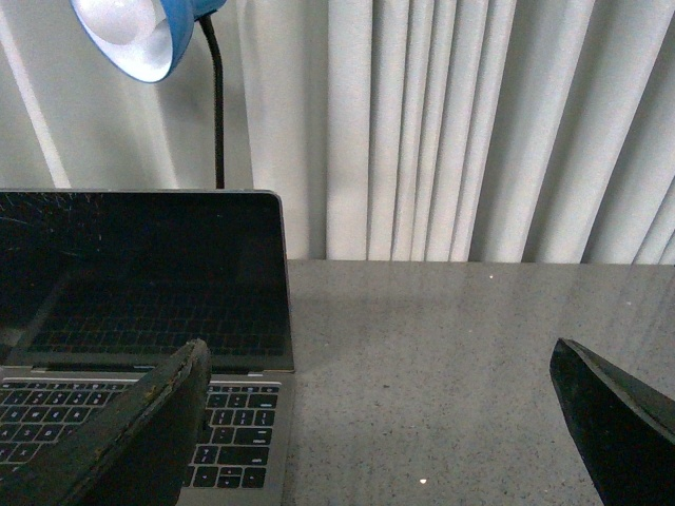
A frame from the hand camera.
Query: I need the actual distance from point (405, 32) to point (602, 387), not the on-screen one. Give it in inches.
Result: That's roughly 18.1 in.
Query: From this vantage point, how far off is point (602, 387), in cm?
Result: Around 8.2 cm.
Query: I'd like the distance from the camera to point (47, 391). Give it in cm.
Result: About 40.8 cm.
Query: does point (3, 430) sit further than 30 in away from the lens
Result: no
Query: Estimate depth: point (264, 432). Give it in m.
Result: Depth: 0.365 m.
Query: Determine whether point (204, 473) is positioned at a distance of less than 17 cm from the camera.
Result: no
